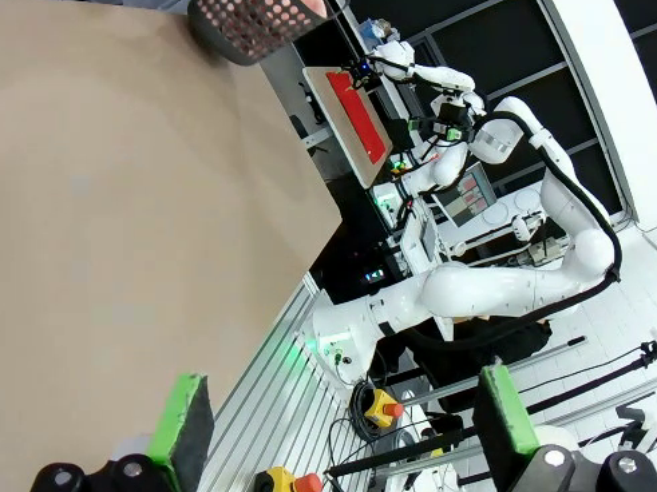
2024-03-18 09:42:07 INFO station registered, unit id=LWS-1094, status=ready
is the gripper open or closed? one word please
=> open
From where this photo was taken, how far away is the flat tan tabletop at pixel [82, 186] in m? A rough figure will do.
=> 0.5
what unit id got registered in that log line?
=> LWS-1094
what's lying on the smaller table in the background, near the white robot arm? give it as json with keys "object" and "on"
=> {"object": "flat red sheet", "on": "smaller table"}
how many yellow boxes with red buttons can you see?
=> two
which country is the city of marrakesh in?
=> morocco
